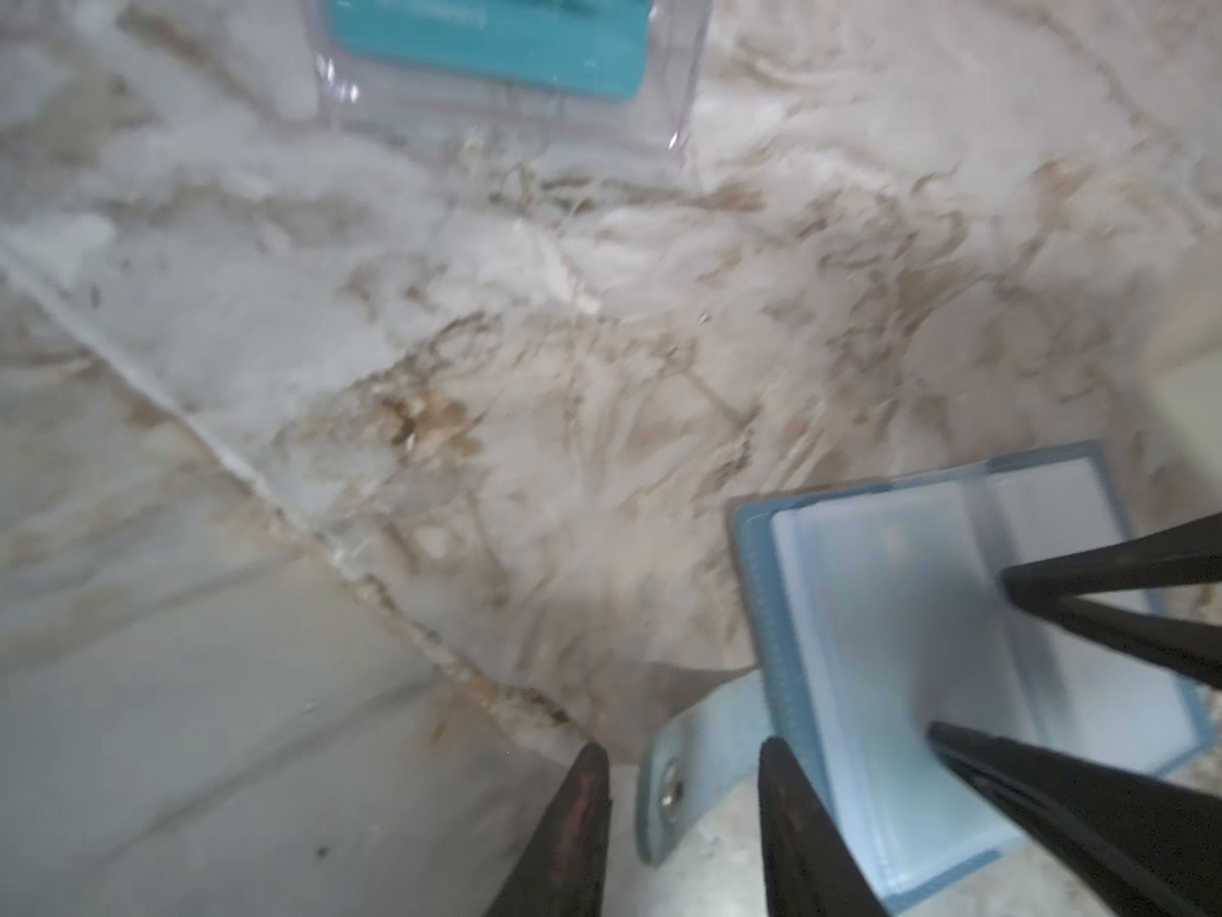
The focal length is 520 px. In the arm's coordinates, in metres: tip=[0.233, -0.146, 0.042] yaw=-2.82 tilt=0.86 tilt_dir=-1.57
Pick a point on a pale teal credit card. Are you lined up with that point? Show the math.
Pale teal credit card: pixel (573, 46)
Going straight down, the gripper lands at: (644, 748)
Offset right in the image ≈ -0.031 m
Offset up in the image ≈ 0.182 m
Image right, in the arm's axes = (cos(yaw), sin(yaw)) = (cos(-2.82), sin(-2.82)) = (-0.949, -0.316)
Image up, in the arm's axes = (-sin(yaw), cos(yaw)) = (0.316, -0.949)
Move = offset right × image right + offset up × image up = -0.031 × (-0.949, -0.316) + 0.182 × (0.316, -0.949) = (0.087, -0.163) m
Goal = tip + move = (0.233, -0.146) + (0.087, -0.163) = (0.320, -0.309) m
Length of the move = √(0.087² + (-0.163)²) = 0.185 m
Lined up (within 0.02 m)? 0.185 ≥ 0.02, so no
